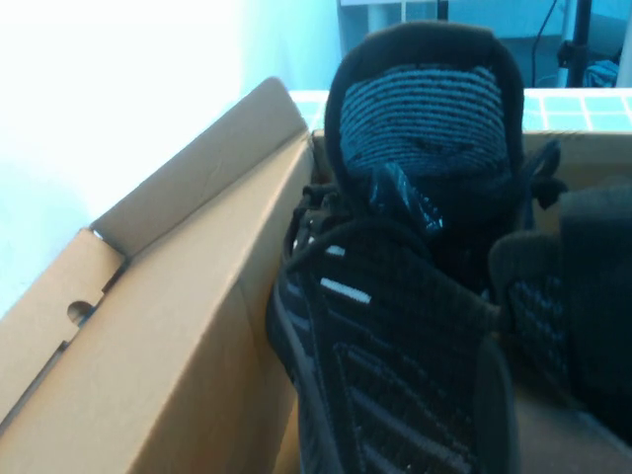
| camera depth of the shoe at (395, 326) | 16 cm |
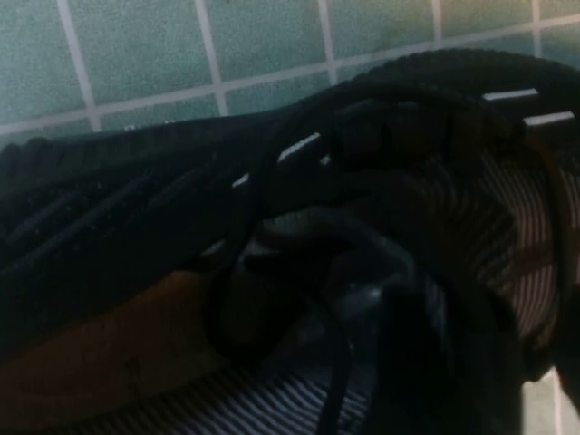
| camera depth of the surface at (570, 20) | 21 cm |
